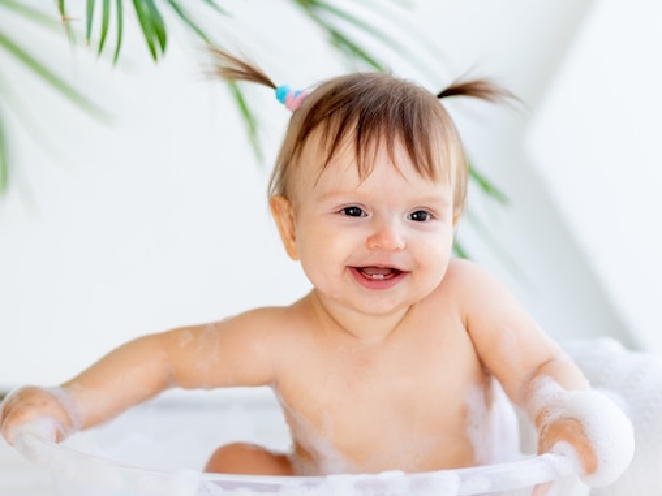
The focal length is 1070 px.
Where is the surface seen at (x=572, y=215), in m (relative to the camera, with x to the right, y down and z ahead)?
(0.44, -0.06, 1.96)

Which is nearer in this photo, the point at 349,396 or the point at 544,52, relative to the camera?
the point at 349,396

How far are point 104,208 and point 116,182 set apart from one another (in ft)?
0.17

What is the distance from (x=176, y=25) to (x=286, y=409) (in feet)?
2.89

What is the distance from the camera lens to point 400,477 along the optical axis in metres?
0.76

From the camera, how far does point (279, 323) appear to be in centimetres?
107

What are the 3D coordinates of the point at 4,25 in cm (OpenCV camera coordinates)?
(-54, -37, 178)

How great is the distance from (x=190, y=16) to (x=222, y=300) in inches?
27.7

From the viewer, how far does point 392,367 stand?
1040 millimetres

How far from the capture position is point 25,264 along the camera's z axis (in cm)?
186

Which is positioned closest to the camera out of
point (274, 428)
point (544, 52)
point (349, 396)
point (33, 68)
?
point (349, 396)

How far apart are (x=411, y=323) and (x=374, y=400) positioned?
8 cm

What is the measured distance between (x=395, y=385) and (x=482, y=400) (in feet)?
0.33

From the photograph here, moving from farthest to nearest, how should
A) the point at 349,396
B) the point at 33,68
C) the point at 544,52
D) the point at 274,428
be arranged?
the point at 544,52 > the point at 33,68 > the point at 274,428 > the point at 349,396

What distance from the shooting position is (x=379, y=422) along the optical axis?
1.03m

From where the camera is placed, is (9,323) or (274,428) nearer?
(274,428)

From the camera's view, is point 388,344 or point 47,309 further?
point 47,309

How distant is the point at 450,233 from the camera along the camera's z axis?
0.99m

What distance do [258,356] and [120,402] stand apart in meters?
0.14

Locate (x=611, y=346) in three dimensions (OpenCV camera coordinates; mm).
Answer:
(331, 117, 1262)

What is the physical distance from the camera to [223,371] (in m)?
1.07

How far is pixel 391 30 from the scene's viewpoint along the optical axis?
1886 mm

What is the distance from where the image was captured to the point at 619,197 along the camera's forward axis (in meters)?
1.85
